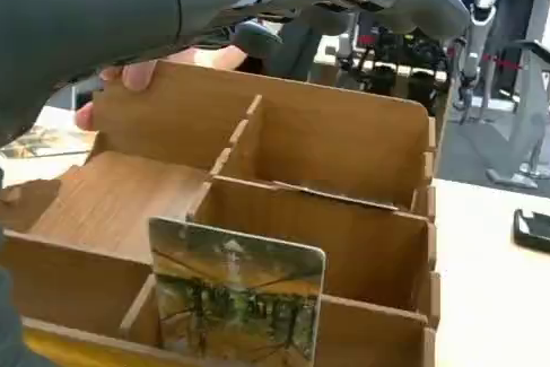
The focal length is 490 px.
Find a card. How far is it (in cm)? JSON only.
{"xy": [238, 297], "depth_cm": 12.2}
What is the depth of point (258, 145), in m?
0.25
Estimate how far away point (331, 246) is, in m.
0.18
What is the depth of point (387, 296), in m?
0.19
